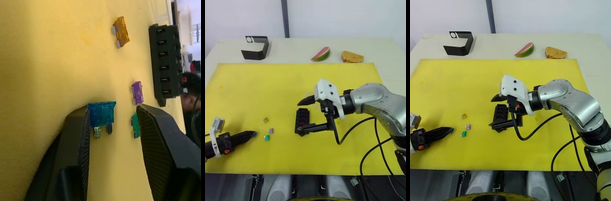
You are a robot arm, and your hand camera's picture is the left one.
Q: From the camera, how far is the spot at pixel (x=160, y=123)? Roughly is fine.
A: 7 cm
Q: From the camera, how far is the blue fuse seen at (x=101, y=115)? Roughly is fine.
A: 9 cm
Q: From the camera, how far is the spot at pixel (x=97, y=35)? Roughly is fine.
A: 11 cm
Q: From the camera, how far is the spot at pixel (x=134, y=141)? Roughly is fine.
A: 15 cm
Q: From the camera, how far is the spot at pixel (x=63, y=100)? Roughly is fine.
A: 8 cm
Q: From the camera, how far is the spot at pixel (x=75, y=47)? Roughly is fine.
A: 9 cm
